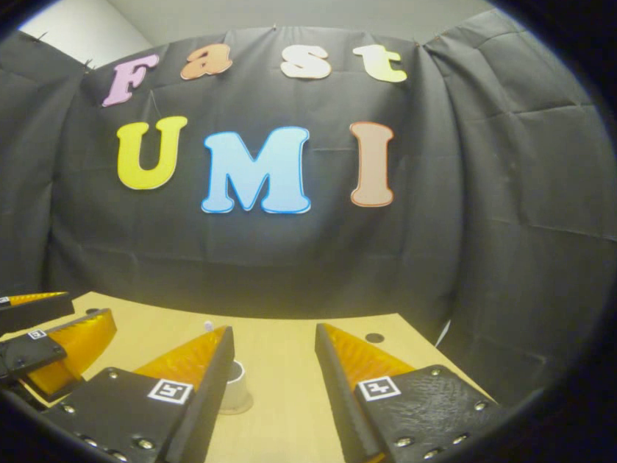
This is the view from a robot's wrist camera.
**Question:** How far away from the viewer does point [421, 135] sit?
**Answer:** 26.9in

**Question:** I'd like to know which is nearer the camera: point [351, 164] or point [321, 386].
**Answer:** Point [321, 386]

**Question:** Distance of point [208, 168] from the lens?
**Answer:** 26.3in

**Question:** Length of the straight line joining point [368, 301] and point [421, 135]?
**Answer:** 25.3in

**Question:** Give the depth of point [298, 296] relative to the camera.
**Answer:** 27.6in

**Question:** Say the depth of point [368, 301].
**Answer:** 28.0in

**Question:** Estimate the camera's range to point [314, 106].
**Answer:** 26.8in

